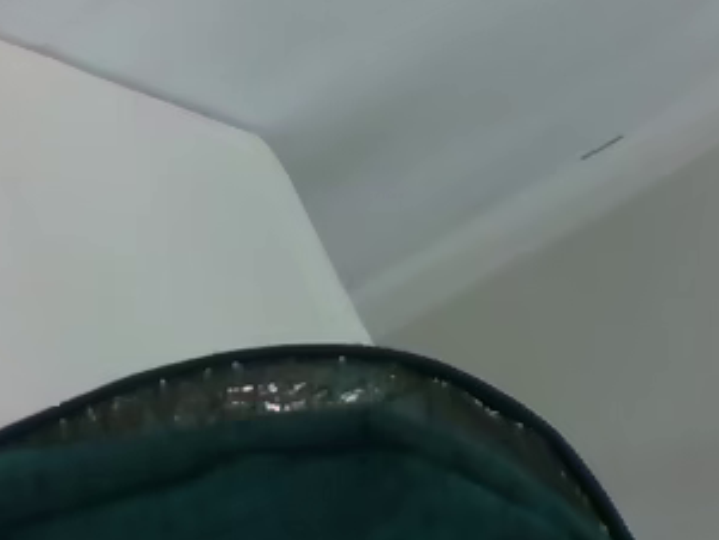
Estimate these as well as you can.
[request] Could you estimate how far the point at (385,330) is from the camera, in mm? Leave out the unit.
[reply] 1474
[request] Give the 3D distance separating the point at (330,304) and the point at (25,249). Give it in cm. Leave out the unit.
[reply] 28.6
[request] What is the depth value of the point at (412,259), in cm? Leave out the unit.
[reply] 126.2
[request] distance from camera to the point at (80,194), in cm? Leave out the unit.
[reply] 58.5
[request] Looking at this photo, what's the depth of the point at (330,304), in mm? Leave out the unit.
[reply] 790
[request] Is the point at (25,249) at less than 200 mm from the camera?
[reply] No.
